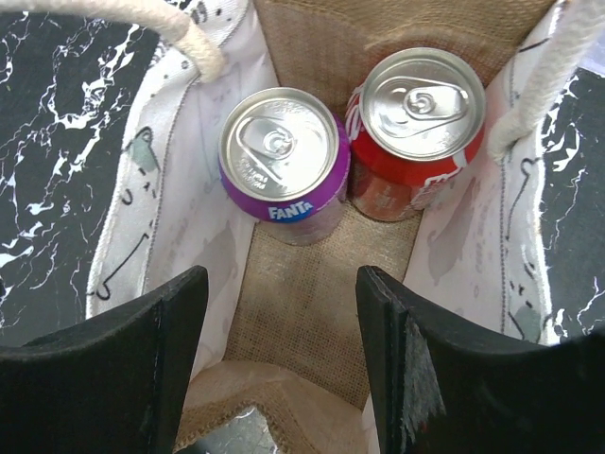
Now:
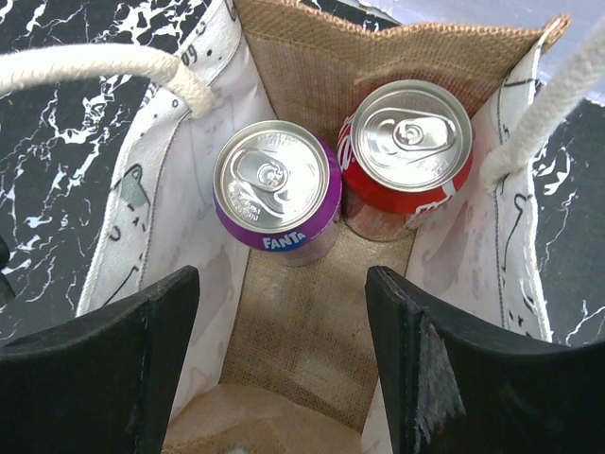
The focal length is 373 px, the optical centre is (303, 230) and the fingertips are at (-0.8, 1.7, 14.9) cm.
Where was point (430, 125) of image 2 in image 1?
[442, 94]
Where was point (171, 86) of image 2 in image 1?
[182, 45]
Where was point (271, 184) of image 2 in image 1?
[278, 152]
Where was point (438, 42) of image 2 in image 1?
[452, 1]
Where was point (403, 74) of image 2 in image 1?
[414, 41]
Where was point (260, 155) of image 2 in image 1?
[267, 123]
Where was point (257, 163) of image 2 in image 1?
[264, 130]
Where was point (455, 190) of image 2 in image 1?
[466, 162]
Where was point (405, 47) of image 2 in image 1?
[418, 8]
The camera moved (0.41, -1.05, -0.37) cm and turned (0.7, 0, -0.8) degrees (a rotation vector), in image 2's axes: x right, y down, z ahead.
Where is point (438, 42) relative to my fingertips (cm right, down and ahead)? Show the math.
In image 1: (452, 1)
Lens distortion: small
Without the rotation = (452, 1) rotated by (-0.7, 0, 0.8) degrees = (454, 9)
Shift in y = 9 - 42 = -33 px
Pixels from centre = 9 - 230 = -221 px
Depth = (focal length * move down - pixels from centre * move ahead) / shift = (373 * (-1.05) - (-221) * (-0.37)) / (-33) = (-391.65 - 81.77) / (-33) = -473.42 / (-33) = 14.3 cm
Right of the camera ≈ 5.3 cm
Down from the camera ≈ -7.3 cm
From the fingertips = (right, down, depth) - fingertips = (5.3, -7.3, 14.3) - (-0.8, 1.7, 14.9) = (6.1, -9.0, -0.6) cm
If I closed now, would that point be between the fingertips? no
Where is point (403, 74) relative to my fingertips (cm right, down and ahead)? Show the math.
In image 1: (414, 41)
Lens distortion: small
Without the rotation = (414, 41) rotated by (-0.7, 0, 0.8) degrees = (416, 48)
Shift in y = 48 - 74 = -26 px
Pixels from centre = 48 - 230 = -182 px
Depth = (focal length * move down - pixels from centre * move ahead) / shift = (373 * (-1.05) - (-182) * (-0.37)) / (-26) = (-391.65 - 67.34) / (-26) = -458.99 / (-26) = 17.7 cm
Right of the camera = (x - centre x) * depth / focal length = (403 - 303) * 17.7 / 373 = 4.7 cm
Down from the camera = (y - centre y) * depth / focal length = (74 - 230) * 17.7 / 373 = -7.4 cm
From the fingertips = (right, down, depth) - fingertips = (4.7, -7.4, 17.7) - (-0.8, 1.7, 14.9) = (5.5, -9.1, 2.8) cm
If I closed now, would that point be between the fingertips? no
